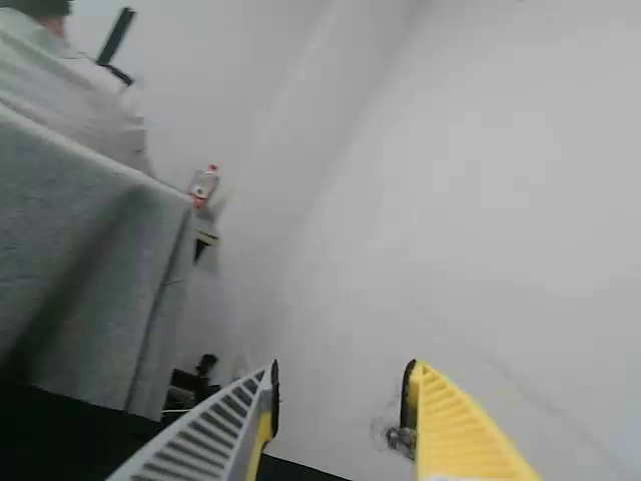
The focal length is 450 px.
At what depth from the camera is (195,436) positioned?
3.35 inches
